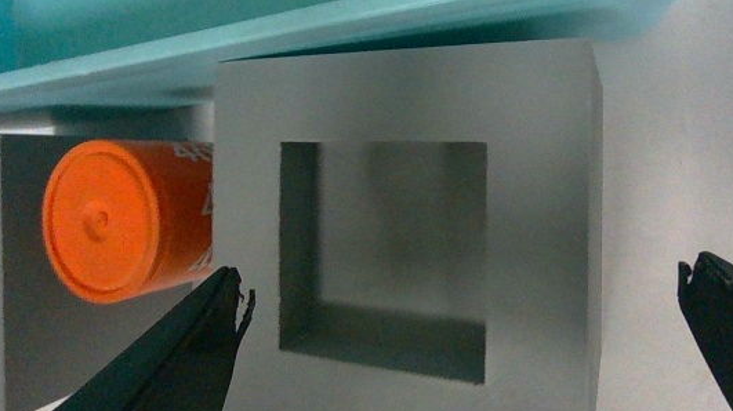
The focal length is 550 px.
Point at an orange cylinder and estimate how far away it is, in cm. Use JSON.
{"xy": [129, 204], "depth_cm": 15.7}
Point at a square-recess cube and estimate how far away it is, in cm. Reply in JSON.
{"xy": [377, 348], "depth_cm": 13.6}
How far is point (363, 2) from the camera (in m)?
0.11
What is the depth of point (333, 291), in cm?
14.5
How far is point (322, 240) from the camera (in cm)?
14.7
